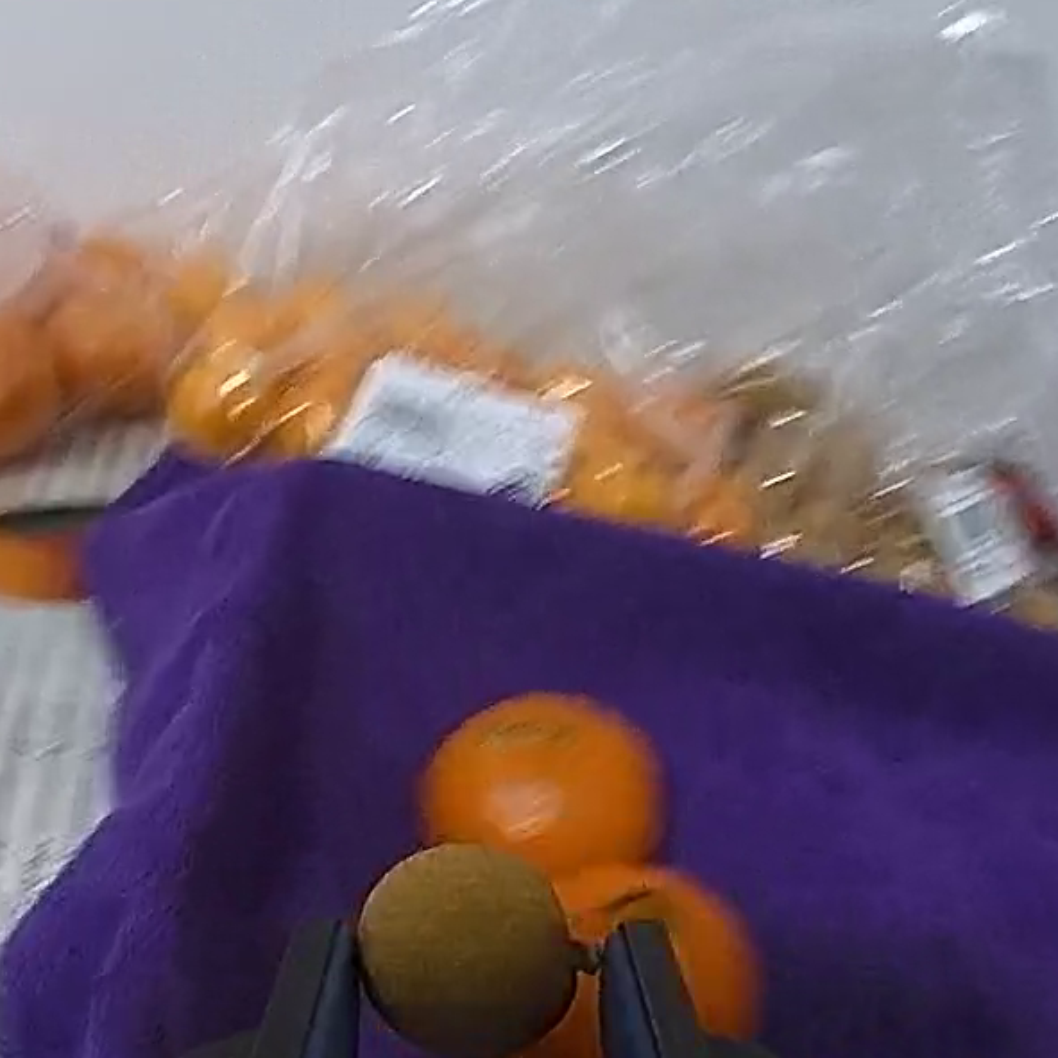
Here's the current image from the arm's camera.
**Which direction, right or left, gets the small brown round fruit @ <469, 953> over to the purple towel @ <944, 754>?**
right

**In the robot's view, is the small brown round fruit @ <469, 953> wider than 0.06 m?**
no

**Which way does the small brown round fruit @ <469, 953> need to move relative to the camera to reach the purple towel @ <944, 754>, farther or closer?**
farther

